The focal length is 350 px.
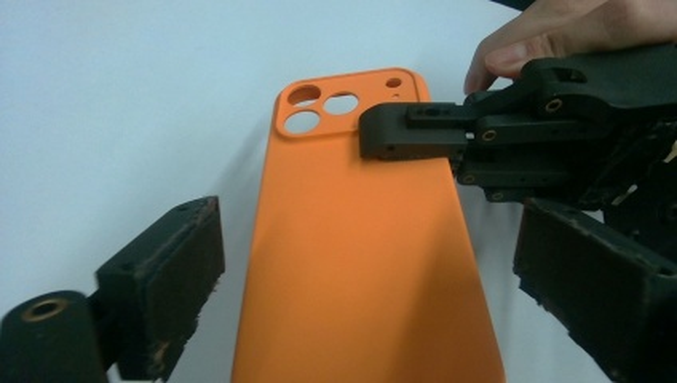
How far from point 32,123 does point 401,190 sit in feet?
0.78

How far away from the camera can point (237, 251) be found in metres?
0.20

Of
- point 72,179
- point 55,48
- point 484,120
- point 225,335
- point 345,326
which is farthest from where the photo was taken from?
point 55,48

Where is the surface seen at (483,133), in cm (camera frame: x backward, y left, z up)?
(-12.5, -5.2, 2.1)

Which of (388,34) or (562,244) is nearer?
(562,244)

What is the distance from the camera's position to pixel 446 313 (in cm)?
9.6

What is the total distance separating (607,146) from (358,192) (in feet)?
0.32

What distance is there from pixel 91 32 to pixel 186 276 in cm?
28.3

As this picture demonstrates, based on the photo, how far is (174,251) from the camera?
0.07 metres

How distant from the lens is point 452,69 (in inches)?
12.42

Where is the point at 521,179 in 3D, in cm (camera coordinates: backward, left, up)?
(-15.0, -7.9, 0.5)

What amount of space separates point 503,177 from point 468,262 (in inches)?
2.41

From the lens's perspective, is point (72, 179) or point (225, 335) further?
point (72, 179)

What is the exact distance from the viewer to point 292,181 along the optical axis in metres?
0.13

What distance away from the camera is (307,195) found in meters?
0.13

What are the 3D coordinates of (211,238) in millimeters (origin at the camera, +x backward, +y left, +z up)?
(-88, 32, -12)

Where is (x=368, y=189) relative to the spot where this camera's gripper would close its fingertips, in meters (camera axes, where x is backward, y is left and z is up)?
(-0.012, -0.001, 0.008)

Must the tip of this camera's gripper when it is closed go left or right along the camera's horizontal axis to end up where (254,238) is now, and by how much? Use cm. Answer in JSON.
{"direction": "left", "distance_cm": 3.9}

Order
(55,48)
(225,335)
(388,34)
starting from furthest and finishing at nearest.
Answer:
(388,34), (55,48), (225,335)

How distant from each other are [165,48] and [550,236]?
28.9 centimetres

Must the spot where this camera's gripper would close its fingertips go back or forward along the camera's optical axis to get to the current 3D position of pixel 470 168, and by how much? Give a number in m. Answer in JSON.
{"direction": "forward", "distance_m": 0.033}

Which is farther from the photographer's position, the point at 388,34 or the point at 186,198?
the point at 388,34

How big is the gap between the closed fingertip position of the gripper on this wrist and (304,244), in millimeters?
23

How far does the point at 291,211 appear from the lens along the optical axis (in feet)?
0.41

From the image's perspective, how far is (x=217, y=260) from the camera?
0.306 ft

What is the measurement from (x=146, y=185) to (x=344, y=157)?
0.447 feet

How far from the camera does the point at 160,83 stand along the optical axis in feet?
0.82
